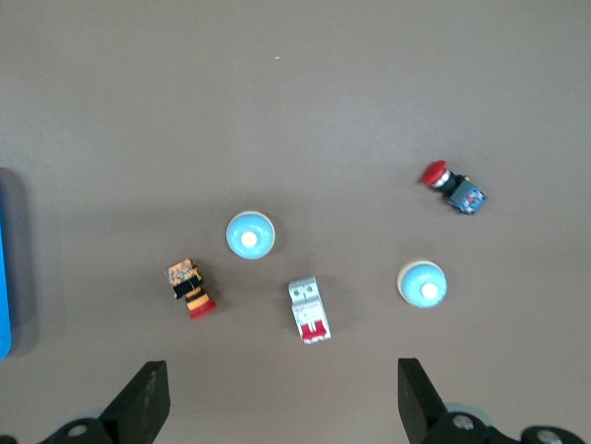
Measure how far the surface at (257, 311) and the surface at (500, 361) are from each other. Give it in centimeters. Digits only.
35.9

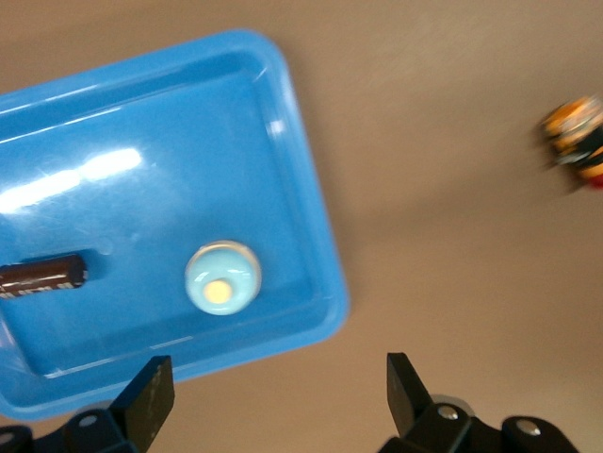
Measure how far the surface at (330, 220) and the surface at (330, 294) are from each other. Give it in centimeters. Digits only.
6.7

